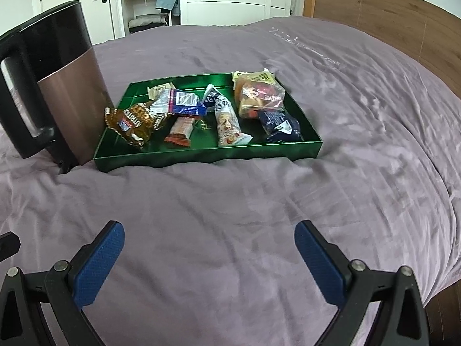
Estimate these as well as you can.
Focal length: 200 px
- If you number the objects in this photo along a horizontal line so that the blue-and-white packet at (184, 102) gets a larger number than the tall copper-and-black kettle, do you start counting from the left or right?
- Left.
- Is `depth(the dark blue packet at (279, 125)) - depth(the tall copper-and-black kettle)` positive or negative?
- Positive.
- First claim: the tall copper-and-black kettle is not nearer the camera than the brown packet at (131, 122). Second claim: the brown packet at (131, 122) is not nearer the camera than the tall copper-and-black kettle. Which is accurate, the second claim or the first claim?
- The second claim.
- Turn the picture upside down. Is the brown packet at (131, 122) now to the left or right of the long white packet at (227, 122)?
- Right.
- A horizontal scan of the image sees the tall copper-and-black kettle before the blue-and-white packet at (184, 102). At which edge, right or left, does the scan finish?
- Right.
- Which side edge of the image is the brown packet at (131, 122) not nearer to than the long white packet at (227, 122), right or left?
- Right.
